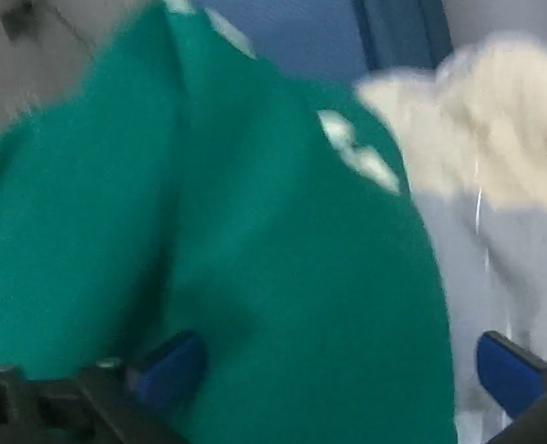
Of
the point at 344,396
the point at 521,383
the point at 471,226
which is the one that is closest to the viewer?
the point at 521,383

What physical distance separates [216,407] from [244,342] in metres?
0.024

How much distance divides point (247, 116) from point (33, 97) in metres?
1.256

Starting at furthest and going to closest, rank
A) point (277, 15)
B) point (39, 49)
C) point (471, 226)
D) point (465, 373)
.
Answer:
point (39, 49)
point (277, 15)
point (471, 226)
point (465, 373)

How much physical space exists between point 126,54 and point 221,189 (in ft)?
0.321

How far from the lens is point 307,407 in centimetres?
15.7

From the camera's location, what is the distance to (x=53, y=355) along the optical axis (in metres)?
0.156

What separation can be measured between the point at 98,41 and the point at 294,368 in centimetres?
125.9

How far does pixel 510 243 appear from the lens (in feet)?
0.780

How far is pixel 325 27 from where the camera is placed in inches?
40.68

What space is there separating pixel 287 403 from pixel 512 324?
11.6 centimetres

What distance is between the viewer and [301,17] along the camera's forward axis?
1.038 metres

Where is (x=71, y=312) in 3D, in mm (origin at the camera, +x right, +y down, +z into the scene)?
(-75, 33, 166)

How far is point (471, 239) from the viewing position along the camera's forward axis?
0.250 m

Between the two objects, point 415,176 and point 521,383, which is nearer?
point 521,383

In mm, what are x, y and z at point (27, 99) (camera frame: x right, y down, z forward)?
(-693, -335, 1193)

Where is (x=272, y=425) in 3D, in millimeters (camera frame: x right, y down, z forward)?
(-2, 69, 153)

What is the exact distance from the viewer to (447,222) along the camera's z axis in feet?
0.880

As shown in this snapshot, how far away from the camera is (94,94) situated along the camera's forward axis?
0.216m

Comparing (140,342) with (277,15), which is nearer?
(140,342)

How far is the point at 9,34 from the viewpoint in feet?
3.696

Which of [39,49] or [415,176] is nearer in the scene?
[415,176]

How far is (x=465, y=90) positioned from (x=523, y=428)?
346 millimetres
